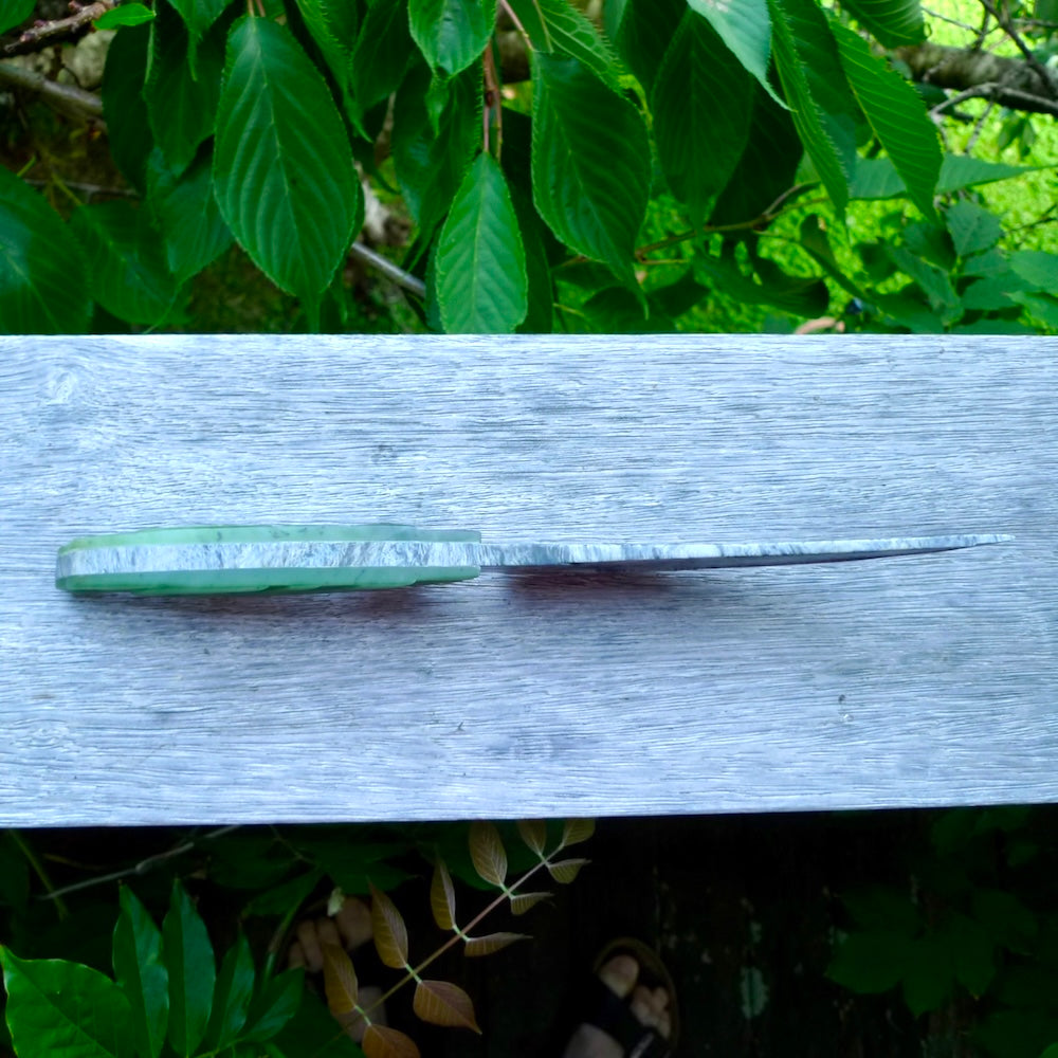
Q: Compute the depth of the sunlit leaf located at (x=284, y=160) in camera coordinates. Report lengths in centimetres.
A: Around 49.2cm.
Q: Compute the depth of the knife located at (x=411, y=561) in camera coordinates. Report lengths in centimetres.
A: Around 40.4cm.
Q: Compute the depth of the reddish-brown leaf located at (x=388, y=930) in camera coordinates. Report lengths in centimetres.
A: Around 57.8cm.
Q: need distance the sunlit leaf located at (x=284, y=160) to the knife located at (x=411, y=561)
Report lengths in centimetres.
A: Around 16.3cm.
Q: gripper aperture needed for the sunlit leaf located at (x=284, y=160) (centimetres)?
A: Around 4.5cm.
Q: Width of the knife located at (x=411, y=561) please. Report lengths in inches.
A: Around 0.5in.
